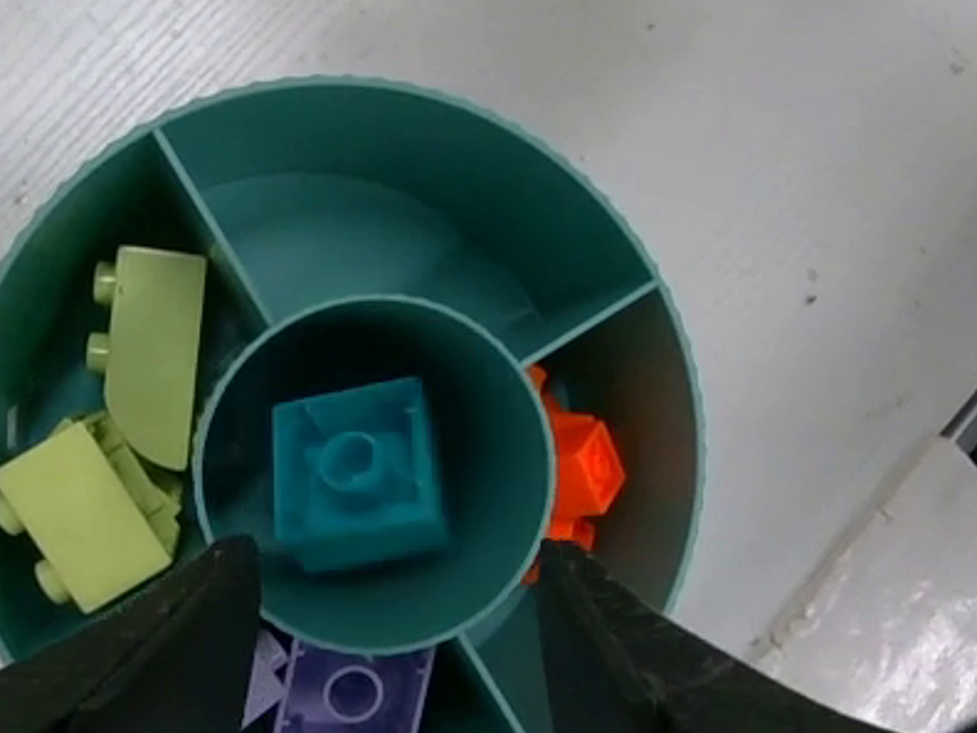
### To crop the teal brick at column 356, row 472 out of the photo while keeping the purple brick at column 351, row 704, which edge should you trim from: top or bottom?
top

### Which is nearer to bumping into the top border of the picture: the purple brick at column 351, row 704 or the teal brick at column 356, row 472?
the teal brick

